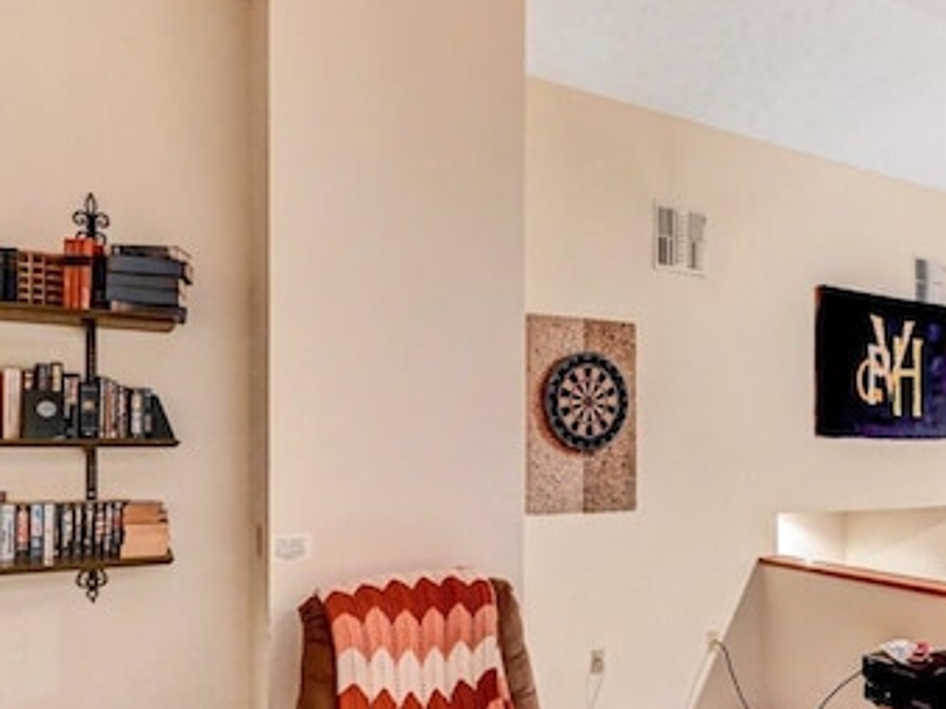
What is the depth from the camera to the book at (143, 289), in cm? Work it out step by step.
Edges: (104, 290), (183, 292)
Real span parallel to the image plane ≈ 25.2 cm
Apparent span = √((183 - 104)² + (292 - 290)²) = 79 px
Focal length ≈ 770 px
Depth = focal length · real span / apparent span = 770 · 25.2 / 79 = 245.6 cm
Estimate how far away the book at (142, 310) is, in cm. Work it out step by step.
Edges: (107, 309), (186, 315)
Real span parallel to the image plane ≈ 25.4 cm
Apparent span = √((186 - 107)² + (315 - 309)²) = 79 px
Depth = focal length · real span / apparent span = 770 · 25.4 / 79 = 247.6 cm
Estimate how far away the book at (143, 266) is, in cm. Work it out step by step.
Edges: (107, 255), (191, 267)
Real span parallel to the image plane ≈ 26.9 cm
Apparent span = √((191 - 107)² + (267 - 255)²) = 85 px
Depth = focal length · real span / apparent span = 770 · 26.9 / 85 = 243.7 cm
